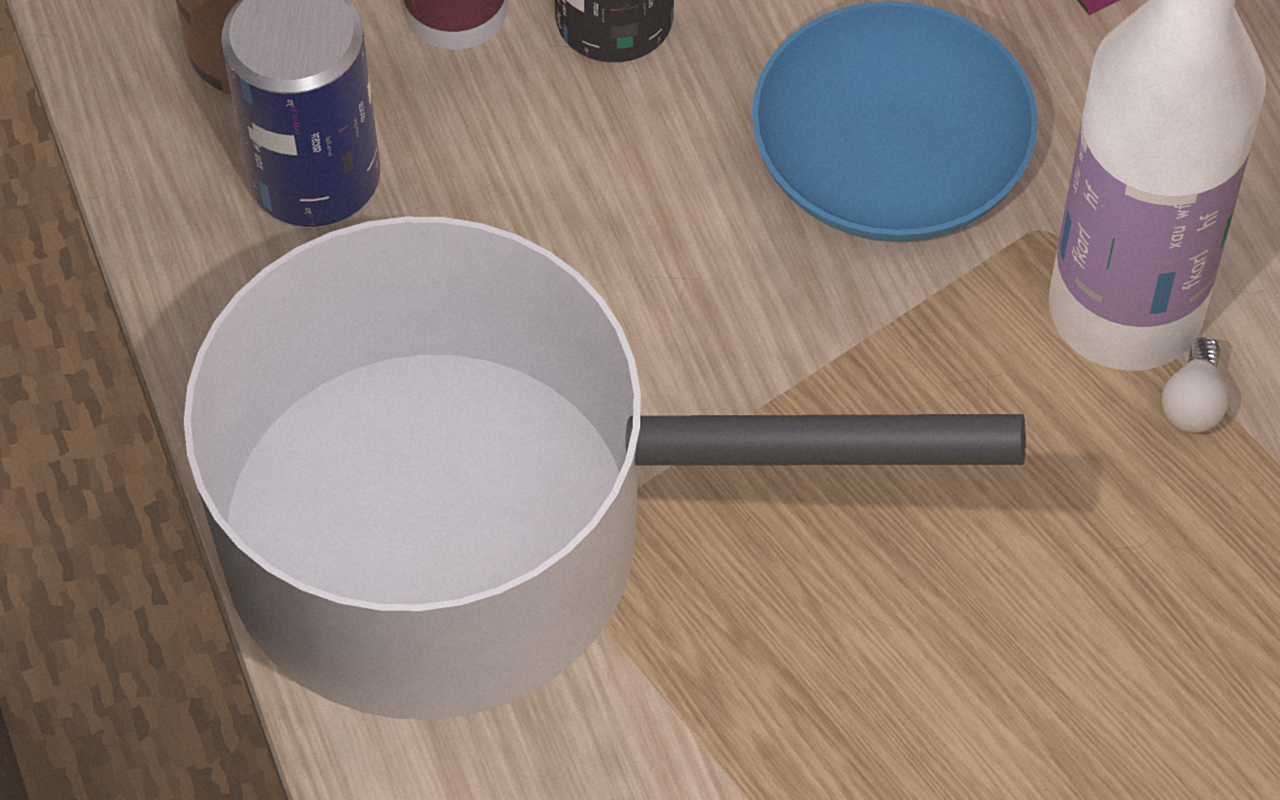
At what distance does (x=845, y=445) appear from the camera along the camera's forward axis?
1420 mm

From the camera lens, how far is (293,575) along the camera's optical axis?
1530 millimetres

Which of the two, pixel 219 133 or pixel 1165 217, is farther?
pixel 219 133

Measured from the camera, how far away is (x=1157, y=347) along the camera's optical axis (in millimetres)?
1572

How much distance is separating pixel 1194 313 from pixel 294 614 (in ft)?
1.48

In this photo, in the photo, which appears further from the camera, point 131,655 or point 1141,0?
point 131,655

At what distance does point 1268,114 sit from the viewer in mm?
1664

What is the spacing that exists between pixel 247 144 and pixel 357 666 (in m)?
0.28

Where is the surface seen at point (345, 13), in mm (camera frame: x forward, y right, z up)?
(1547, -138, 181)

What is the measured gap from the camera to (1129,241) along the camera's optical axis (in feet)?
4.91

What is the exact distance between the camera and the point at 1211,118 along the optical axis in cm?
142.0

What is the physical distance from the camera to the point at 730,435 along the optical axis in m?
1.43

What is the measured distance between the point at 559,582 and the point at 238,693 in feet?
3.47

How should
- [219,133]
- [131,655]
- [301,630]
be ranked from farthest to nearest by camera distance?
[131,655], [219,133], [301,630]

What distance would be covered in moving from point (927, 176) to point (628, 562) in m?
0.27

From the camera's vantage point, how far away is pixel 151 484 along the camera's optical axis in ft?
8.31

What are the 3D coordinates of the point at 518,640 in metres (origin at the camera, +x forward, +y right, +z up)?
(1.450, -0.053, -0.105)
